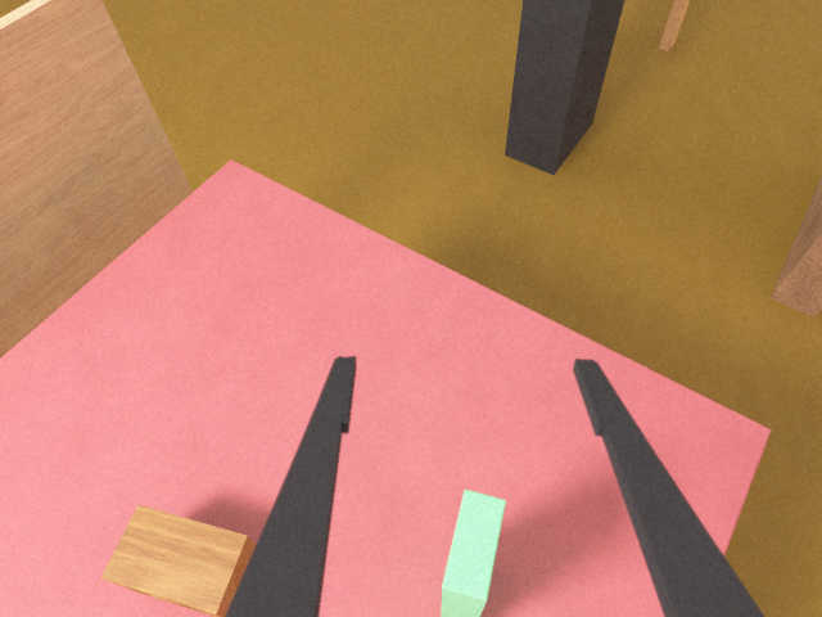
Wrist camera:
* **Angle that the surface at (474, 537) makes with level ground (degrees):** 0
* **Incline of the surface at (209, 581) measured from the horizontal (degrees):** 0
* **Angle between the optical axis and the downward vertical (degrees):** 34
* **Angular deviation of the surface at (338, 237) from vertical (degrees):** 90
